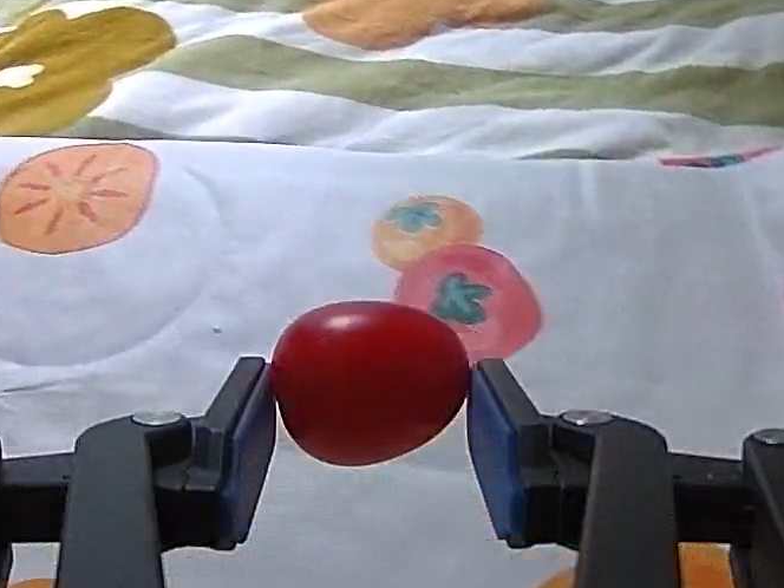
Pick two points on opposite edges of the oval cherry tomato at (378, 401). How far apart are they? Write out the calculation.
Actual size ~ 2.6 cm
Opposite edges: (345, 302), (397, 455)
Apparent size = sqrt((397 - 345)**2 + (455 - 302)**2) = 162 px
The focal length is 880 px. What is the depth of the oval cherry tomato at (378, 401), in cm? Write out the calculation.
Distance from the camera = focal length * actual size / apparent size = 880 * 2.6 / 162 = 14.1 cm
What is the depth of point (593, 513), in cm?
7.7
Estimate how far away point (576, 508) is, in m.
0.09
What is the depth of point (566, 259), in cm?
36.0
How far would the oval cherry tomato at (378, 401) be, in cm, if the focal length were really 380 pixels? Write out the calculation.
Distance from the camera = focal length * actual size / apparent size = 380 * 2.6 / 162 = 6.1 cm
